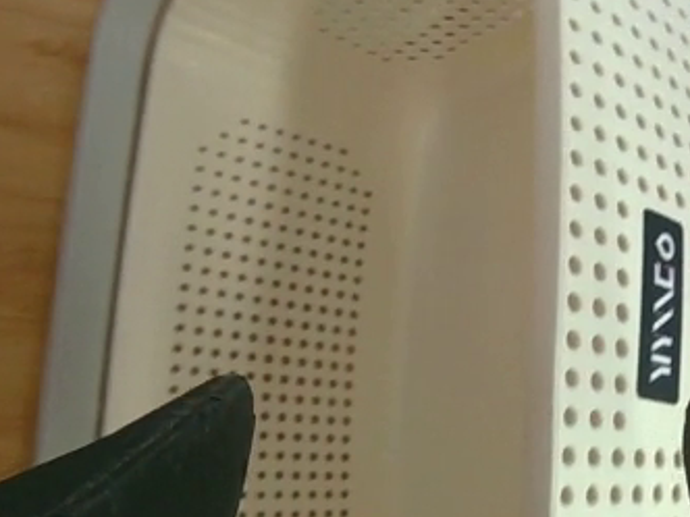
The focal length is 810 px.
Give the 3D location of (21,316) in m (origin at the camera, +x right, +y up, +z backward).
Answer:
(-0.147, -0.027, -0.397)

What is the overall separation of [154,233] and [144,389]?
75mm

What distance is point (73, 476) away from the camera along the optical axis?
0.100 m

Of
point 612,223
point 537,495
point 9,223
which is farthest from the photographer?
point 9,223

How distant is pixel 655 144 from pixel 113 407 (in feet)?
0.895

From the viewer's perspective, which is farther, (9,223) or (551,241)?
(9,223)

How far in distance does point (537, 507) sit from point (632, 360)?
2.31 inches

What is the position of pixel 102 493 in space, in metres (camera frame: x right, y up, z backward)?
(-0.027, -0.026, -0.094)

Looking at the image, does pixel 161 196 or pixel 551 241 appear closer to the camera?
pixel 551 241

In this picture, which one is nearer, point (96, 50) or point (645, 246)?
point (645, 246)

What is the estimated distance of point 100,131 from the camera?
416mm

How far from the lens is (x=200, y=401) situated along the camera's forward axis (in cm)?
13.1

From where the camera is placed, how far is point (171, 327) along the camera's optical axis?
411 millimetres

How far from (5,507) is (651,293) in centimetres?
19.0

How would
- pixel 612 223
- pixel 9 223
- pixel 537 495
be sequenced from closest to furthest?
1. pixel 537 495
2. pixel 612 223
3. pixel 9 223

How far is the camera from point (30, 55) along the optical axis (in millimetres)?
418

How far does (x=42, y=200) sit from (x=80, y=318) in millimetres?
59

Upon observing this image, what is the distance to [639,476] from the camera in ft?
0.716

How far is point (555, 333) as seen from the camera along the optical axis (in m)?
0.203

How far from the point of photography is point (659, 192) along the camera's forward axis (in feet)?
0.807

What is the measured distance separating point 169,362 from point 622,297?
9.85 inches

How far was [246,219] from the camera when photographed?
0.438 m

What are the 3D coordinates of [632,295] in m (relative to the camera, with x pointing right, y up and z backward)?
(0.083, -0.011, -0.227)
